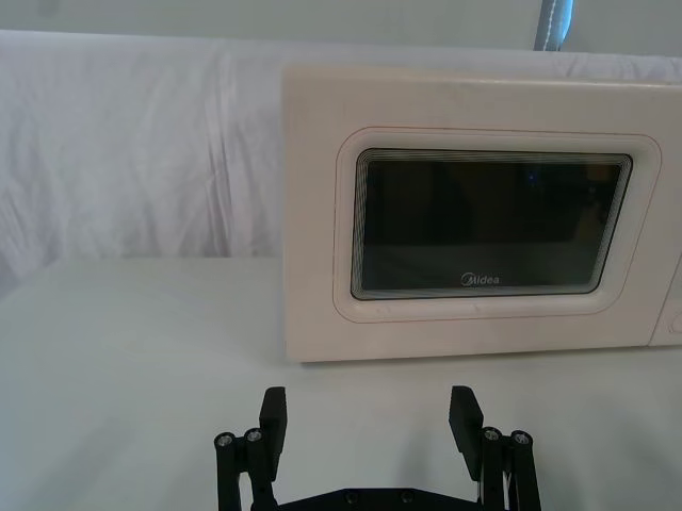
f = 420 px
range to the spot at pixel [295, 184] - 30.3 cm
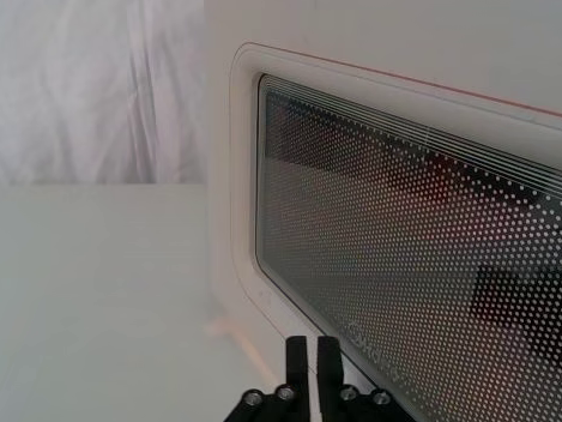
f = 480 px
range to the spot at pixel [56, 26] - 60.1 cm
